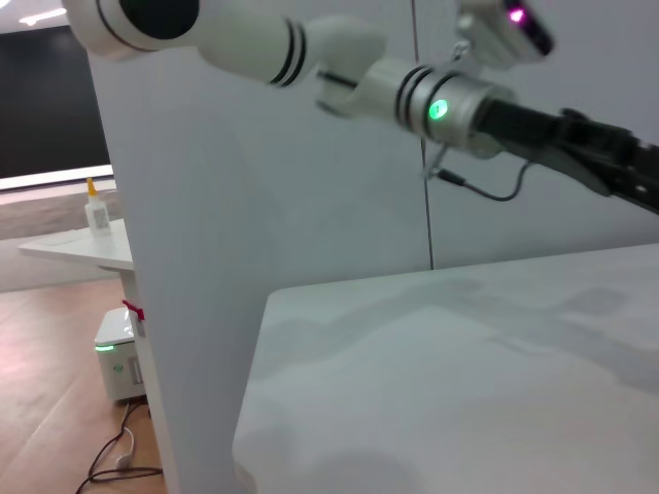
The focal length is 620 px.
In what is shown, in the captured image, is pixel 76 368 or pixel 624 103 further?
pixel 76 368

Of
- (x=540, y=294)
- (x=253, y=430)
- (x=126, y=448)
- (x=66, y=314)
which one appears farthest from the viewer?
(x=66, y=314)

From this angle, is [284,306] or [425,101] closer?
[425,101]

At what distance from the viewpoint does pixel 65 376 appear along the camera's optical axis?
2746 mm

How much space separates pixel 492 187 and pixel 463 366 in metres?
0.334

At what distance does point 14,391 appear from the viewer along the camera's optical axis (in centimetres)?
263.8

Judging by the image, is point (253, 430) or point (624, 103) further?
point (624, 103)

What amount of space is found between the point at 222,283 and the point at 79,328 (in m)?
2.761

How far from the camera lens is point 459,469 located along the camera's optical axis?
1.376 feet

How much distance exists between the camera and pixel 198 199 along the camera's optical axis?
799mm

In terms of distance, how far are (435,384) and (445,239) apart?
336 millimetres

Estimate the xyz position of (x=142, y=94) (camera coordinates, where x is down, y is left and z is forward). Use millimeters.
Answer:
(-187, 234, 759)

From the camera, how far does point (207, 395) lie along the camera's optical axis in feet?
2.871

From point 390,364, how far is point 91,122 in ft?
14.550

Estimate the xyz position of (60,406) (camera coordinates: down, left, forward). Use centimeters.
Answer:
(62.1, 108.8, 248.1)

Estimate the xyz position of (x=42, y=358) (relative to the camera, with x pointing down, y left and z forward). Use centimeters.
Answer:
(51.7, 137.8, 295.5)

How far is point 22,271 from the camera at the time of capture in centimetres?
437.1

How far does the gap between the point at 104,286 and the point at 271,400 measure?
3720 mm

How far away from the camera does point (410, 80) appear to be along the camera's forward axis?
0.527 metres

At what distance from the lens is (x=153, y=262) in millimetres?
819

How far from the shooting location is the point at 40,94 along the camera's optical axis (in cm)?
444.3

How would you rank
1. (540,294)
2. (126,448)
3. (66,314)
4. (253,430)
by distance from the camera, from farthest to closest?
(66,314), (126,448), (540,294), (253,430)

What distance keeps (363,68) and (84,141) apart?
4.436 metres
